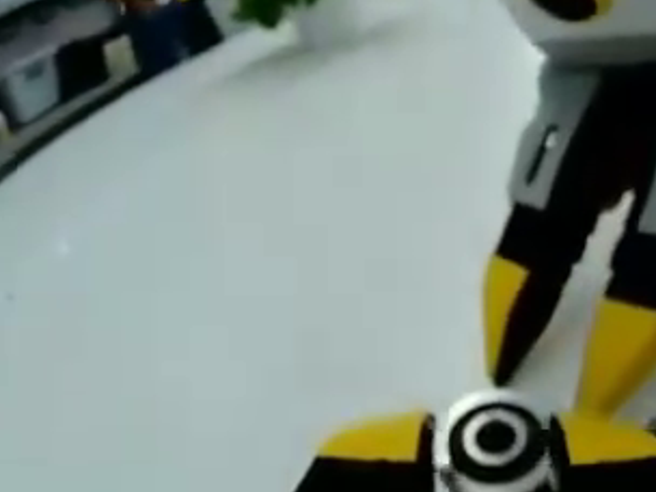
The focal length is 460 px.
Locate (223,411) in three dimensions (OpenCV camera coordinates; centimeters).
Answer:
(-5.1, 7.3, 19.7)

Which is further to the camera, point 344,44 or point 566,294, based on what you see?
point 344,44

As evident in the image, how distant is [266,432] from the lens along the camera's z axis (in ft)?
0.59

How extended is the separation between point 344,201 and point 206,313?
4.64 inches

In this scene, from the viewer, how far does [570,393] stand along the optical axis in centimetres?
14.6

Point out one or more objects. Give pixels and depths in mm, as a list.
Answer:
- metal wheel (493, 454): 122 mm

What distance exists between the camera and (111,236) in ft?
1.25

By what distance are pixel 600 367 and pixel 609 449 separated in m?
0.05

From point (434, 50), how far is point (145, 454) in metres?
0.58

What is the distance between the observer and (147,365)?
0.23 m

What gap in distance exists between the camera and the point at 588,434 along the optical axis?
0.09 meters

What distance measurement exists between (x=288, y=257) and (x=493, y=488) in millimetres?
185

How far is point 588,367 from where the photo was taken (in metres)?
0.12

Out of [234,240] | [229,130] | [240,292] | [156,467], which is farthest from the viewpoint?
[229,130]

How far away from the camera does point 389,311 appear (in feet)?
0.70

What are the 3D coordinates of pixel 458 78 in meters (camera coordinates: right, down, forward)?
(0.134, -0.180, 0.454)

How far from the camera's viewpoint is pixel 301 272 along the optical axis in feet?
0.85

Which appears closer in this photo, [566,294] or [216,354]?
[566,294]
